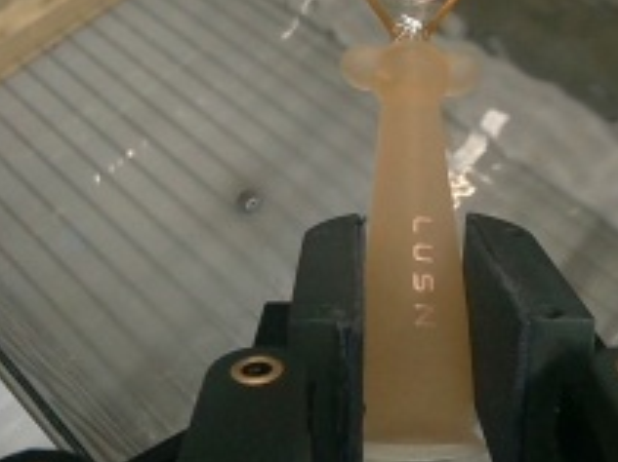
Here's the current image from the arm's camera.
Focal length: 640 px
The camera's distance to pixel <557, 185> is greater than its distance to pixel <481, 410> by 12.4 cm.
The camera's distance to pixel <593, 194> is greater than its distance to pixel <596, 416> by 14.3 cm.
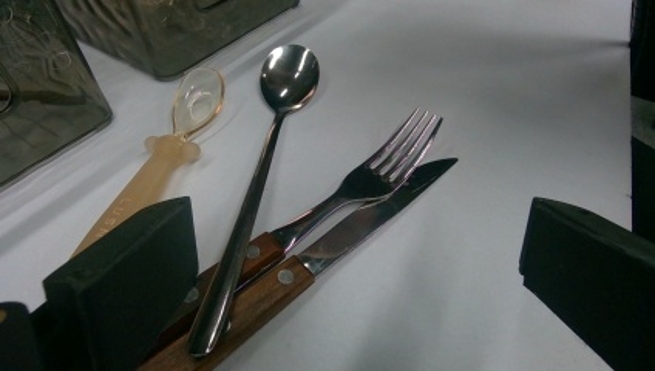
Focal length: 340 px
The camera's distance to pixel <357, 61> is greater than its distance to pixel <27, 257> by 11.0 cm.
The camera's distance to pixel <478, 136> is greater than its distance to pixel <13, 214> by 5.9 cm.
